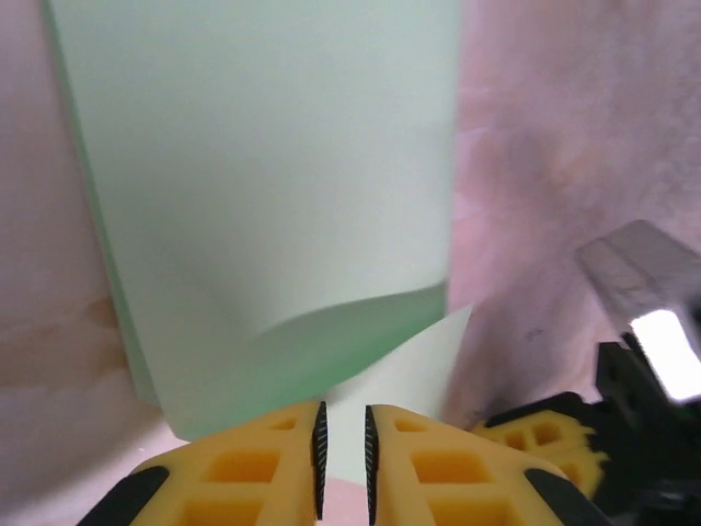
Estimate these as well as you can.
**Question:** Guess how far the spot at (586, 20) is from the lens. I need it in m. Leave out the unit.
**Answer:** 0.173

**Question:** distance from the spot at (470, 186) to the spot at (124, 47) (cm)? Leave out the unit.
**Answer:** 10.9

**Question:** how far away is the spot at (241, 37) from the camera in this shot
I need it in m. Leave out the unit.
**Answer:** 0.089

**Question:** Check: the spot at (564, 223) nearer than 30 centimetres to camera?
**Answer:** yes

